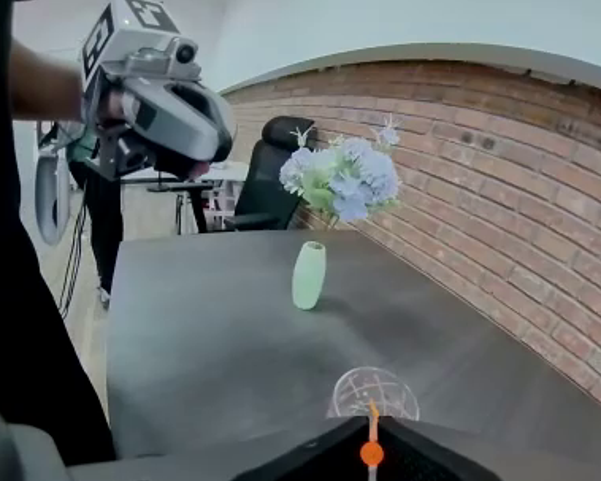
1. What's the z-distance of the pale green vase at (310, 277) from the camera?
437 mm
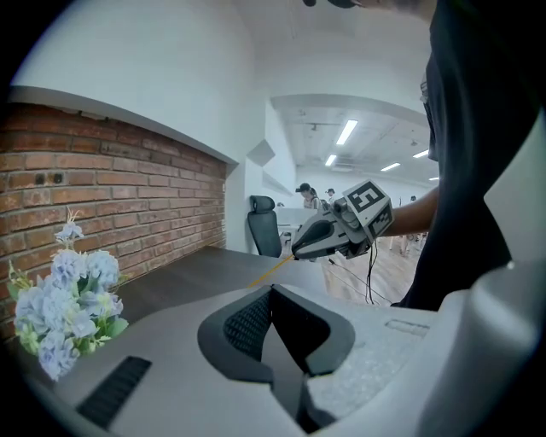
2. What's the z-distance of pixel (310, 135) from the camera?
3321 mm
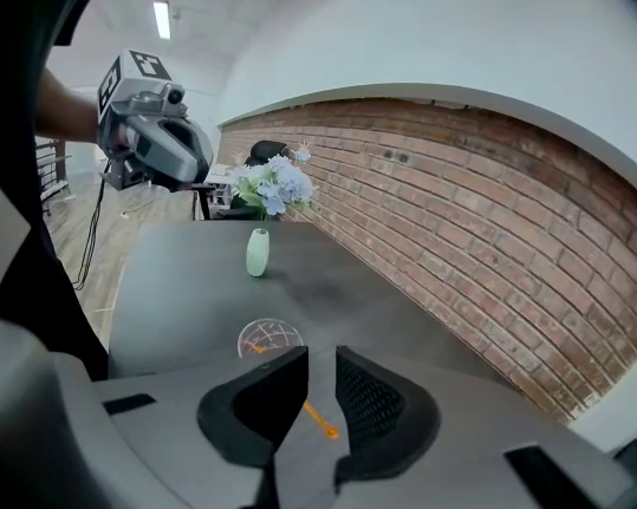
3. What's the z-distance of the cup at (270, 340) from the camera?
317 mm
